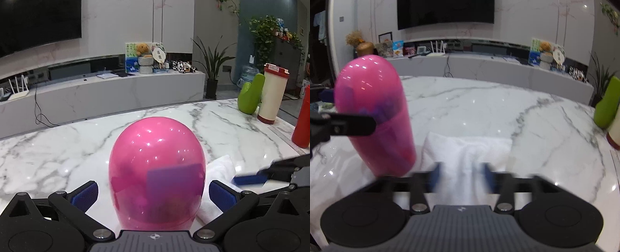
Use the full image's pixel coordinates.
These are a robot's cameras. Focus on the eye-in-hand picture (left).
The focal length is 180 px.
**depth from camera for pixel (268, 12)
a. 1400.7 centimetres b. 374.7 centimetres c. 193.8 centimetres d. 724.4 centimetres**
c

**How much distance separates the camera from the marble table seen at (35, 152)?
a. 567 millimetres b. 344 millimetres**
b

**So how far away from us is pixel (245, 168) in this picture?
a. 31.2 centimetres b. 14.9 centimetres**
a

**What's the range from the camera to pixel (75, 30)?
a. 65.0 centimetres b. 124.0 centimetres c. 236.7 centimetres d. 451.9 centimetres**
b

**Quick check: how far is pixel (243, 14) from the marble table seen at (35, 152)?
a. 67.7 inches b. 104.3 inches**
b

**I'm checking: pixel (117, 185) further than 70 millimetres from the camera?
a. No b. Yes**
b

